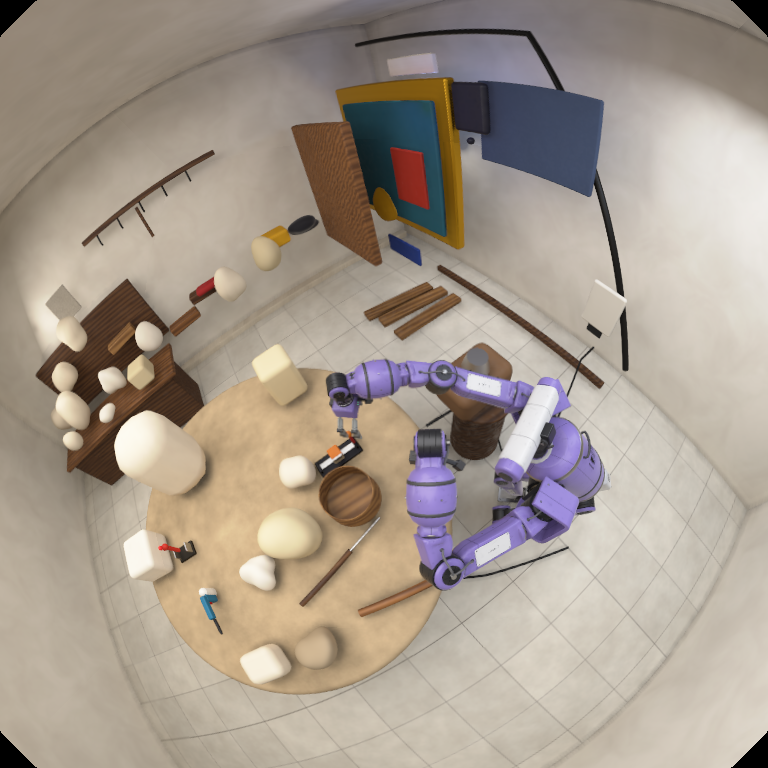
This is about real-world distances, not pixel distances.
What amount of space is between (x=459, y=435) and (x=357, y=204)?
171.6 centimetres

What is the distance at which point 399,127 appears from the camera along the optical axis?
1598 mm

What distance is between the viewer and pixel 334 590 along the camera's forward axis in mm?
1039

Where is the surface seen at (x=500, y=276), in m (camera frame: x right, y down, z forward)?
(1.134, -1.046, 2.772)

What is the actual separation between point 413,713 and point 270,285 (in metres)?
3.90

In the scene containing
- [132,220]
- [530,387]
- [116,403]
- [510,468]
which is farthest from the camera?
[116,403]

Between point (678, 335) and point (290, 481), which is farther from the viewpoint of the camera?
point (678, 335)

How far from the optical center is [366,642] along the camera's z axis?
903mm

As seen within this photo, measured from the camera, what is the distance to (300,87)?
179.5cm

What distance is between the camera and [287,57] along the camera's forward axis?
150.9 centimetres

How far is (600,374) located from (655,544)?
141.3cm

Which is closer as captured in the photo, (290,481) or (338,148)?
(290,481)

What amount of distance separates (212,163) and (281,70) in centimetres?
103.7

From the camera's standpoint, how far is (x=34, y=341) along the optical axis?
5.221ft

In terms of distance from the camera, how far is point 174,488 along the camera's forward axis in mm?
1215

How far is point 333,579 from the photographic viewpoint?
3.496 feet

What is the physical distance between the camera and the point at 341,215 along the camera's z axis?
7.549ft

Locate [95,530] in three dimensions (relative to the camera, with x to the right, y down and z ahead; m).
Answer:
(-3.126, 1.587, 2.073)

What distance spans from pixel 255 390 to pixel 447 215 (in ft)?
5.59

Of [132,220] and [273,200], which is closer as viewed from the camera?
[132,220]

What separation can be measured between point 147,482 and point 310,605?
907 mm

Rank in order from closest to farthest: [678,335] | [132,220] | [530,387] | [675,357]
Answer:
1. [530,387]
2. [678,335]
3. [675,357]
4. [132,220]

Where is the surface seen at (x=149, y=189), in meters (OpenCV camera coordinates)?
(-1.806, -1.498, 1.587)
